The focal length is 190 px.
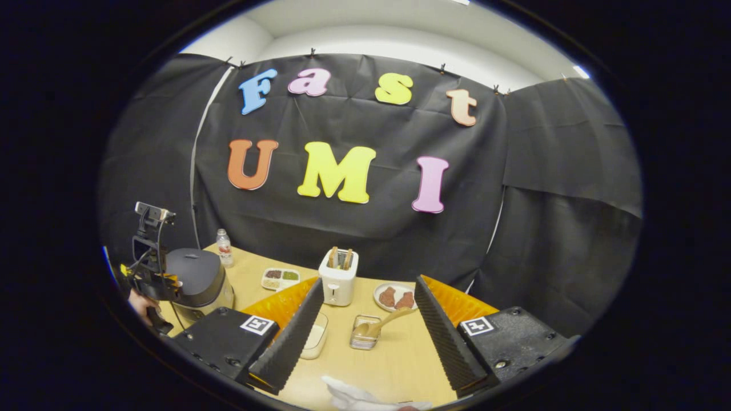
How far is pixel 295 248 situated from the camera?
891mm

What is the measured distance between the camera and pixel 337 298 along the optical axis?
55.3 centimetres

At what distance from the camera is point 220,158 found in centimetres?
76.2

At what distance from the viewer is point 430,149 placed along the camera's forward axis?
33.29 inches

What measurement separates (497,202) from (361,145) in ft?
2.699

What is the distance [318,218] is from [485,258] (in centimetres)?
96.7

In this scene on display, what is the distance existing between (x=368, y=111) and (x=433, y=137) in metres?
0.367

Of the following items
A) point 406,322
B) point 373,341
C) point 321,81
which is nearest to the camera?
point 373,341

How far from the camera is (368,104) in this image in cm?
81.0

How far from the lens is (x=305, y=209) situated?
2.877 ft

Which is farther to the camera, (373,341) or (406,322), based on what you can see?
(406,322)

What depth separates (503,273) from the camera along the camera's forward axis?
0.720 m

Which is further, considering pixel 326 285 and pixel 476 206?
pixel 476 206

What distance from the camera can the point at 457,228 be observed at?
87.8 cm

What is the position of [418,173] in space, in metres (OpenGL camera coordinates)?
(0.248, 0.198, -0.857)

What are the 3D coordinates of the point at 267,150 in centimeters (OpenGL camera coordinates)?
(-52.1, 34.5, -81.7)

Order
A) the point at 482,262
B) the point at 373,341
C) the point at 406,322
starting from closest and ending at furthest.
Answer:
the point at 373,341, the point at 406,322, the point at 482,262

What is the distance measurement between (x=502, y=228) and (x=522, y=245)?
0.176 meters

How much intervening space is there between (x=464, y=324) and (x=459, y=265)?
101.0 centimetres

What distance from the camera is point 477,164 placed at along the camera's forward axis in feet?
2.722

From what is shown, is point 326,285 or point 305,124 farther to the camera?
point 305,124

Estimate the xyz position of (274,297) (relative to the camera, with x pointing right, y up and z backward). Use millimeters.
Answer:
(-62, -68, -99)

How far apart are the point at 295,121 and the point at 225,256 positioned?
0.815m
